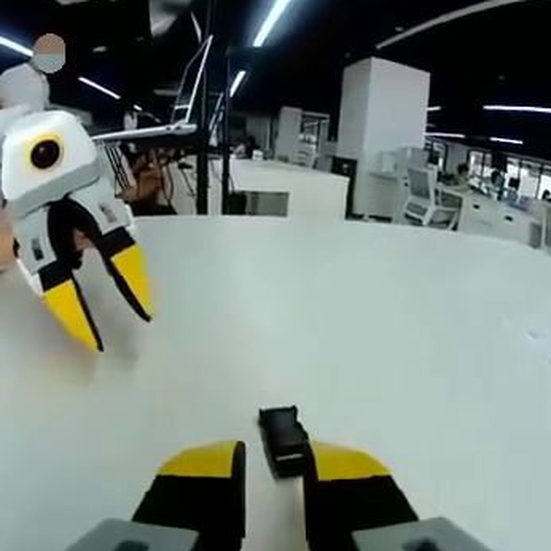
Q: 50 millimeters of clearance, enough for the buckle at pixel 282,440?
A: Yep.
